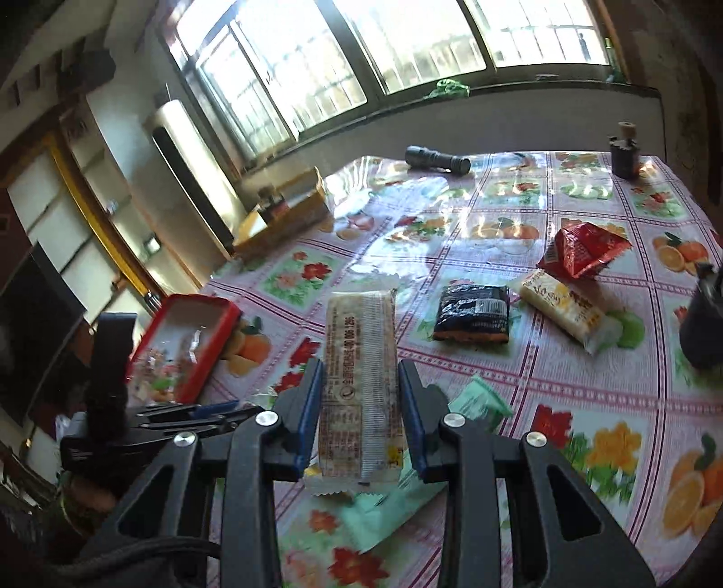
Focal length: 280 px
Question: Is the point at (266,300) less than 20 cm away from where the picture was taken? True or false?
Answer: false

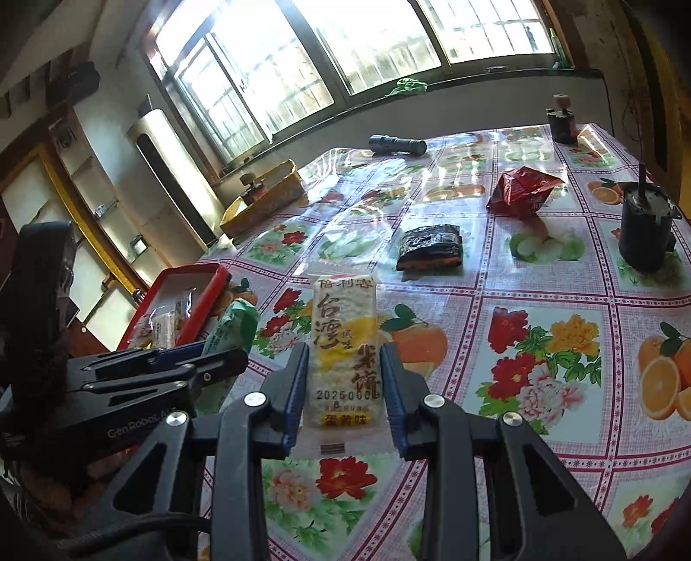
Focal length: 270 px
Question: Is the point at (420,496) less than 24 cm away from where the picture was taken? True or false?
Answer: true

